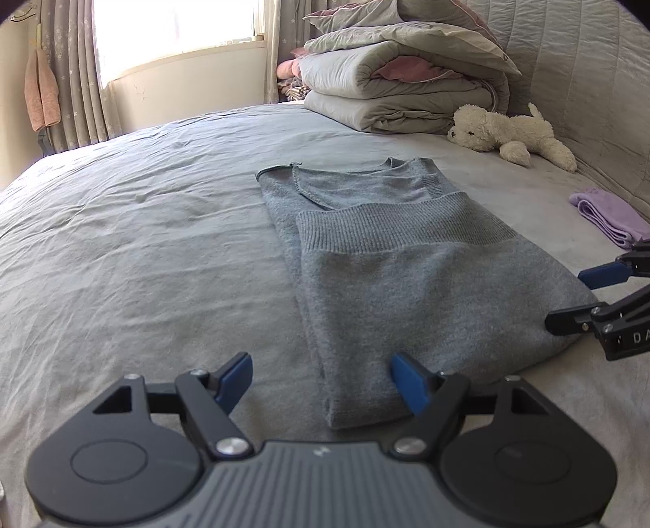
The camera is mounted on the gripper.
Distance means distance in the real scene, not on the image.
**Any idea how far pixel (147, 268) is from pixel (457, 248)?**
approximately 26.9 centimetres

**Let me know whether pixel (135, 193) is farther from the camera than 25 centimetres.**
yes

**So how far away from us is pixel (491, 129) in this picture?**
approximately 51.4 centimetres

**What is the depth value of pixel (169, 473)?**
approximately 4.6 centimetres

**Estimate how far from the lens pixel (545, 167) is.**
approximately 50.7 centimetres

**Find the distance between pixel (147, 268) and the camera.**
approximately 24.9 centimetres

